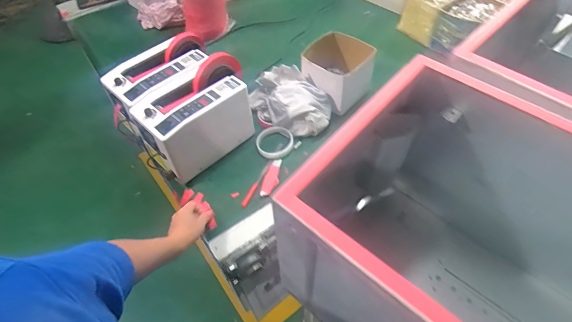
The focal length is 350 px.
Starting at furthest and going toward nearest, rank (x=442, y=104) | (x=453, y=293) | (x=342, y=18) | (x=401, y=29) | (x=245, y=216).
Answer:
(x=342, y=18) > (x=401, y=29) > (x=245, y=216) > (x=453, y=293) > (x=442, y=104)

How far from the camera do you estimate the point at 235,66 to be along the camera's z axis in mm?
797

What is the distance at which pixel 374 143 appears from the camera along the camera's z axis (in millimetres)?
528

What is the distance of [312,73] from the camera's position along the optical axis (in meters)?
0.833

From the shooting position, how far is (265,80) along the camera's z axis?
81.9 cm

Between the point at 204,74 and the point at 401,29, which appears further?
the point at 401,29

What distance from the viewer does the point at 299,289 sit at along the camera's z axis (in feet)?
1.773

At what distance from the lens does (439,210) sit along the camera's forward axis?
646mm

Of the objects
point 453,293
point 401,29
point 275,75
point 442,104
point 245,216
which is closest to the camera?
point 442,104

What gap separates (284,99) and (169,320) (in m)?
0.980

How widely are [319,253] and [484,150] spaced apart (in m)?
0.367

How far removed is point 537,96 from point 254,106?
0.576 metres

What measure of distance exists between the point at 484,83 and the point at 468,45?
58 millimetres

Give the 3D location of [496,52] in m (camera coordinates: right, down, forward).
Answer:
(0.421, -0.217, 0.696)

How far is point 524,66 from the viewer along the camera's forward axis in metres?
0.711

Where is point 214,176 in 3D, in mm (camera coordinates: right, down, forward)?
(-154, 33, 752)

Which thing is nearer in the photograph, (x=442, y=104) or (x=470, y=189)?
(x=442, y=104)

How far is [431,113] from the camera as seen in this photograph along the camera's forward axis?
52.0 cm

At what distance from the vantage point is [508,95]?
1.600 feet

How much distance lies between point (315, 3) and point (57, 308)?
119.5 centimetres

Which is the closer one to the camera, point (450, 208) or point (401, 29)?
point (450, 208)

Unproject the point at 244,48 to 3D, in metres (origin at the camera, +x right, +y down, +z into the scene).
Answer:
(-0.128, -0.343, 1.063)

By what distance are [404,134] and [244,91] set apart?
33.5 cm
